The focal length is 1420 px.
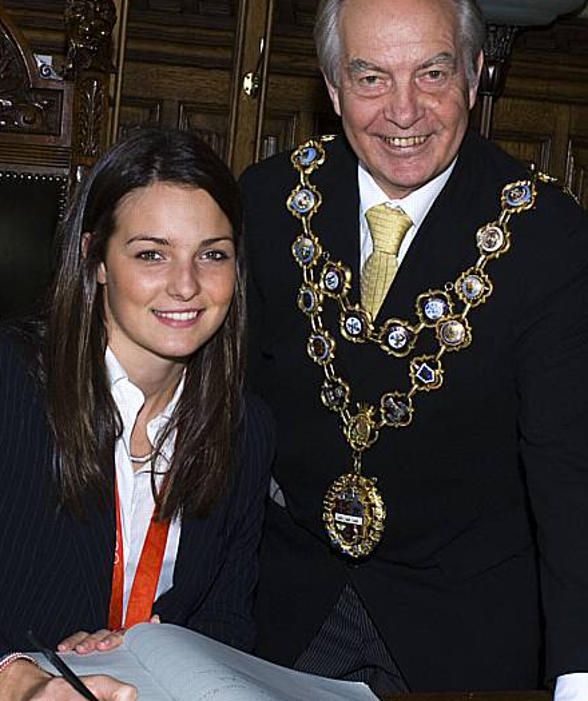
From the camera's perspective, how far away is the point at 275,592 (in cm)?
215

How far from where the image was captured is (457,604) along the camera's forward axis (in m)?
2.05

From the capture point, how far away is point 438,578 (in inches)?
81.0

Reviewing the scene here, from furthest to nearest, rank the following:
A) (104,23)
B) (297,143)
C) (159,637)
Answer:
(297,143)
(104,23)
(159,637)

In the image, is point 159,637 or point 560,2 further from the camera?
point 560,2

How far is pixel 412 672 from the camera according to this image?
2.03m

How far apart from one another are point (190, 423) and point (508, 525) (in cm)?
49

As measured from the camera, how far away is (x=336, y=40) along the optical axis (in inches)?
79.3

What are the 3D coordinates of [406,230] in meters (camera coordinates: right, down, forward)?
(0.17, -0.18, 2.08)

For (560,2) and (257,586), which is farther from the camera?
(560,2)

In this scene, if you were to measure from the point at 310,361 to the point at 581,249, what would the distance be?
1.40 ft

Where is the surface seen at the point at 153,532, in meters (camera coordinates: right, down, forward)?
(-0.20, 0.25, 1.98)

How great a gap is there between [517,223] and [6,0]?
2.69 metres

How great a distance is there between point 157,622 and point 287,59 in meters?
3.25

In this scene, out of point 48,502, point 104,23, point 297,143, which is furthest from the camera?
point 297,143

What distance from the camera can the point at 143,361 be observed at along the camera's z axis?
2.02 m

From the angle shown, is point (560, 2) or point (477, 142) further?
point (560, 2)

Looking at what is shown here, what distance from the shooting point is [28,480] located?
6.19 ft

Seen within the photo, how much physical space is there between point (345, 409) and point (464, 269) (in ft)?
0.87

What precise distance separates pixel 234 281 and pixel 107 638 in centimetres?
61

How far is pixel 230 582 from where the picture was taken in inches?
81.5

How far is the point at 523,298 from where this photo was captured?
77.8 inches

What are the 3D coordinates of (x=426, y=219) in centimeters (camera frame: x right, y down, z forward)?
(19, -19, 206)
